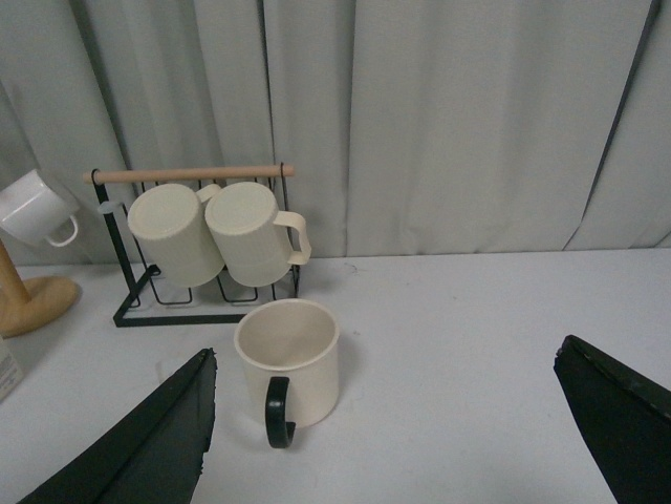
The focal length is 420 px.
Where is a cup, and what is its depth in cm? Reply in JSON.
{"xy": [287, 336], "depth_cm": 43.8}
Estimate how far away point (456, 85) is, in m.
0.492
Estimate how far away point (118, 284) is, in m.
0.605
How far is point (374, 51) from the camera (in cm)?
45.9
